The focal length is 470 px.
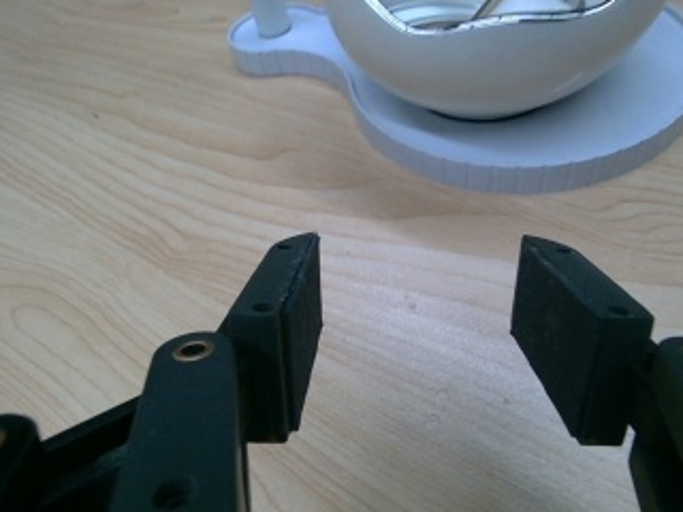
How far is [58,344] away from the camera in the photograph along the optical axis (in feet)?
0.635

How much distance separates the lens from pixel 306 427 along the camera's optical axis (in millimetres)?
151

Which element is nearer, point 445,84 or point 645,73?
point 445,84

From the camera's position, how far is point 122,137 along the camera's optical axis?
272 mm

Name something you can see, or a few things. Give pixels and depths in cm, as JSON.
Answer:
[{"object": "bowl", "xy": [483, 54], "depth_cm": 14.5}]

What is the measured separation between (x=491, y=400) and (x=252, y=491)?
78 mm

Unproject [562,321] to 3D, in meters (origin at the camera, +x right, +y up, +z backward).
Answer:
(0.041, -0.012, -0.082)

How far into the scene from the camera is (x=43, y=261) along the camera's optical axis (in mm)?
224

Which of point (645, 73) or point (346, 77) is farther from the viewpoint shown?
point (346, 77)

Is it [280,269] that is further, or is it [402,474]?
[402,474]

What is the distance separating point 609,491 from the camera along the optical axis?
0.122m

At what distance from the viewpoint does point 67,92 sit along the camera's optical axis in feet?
1.039

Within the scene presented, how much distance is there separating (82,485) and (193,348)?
0.86 inches

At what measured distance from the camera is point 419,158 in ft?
0.653

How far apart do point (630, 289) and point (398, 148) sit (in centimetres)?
10.9

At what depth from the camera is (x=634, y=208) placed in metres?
0.172

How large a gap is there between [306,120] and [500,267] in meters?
0.133

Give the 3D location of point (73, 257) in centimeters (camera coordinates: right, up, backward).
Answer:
(-12.2, 0.0, -22.2)
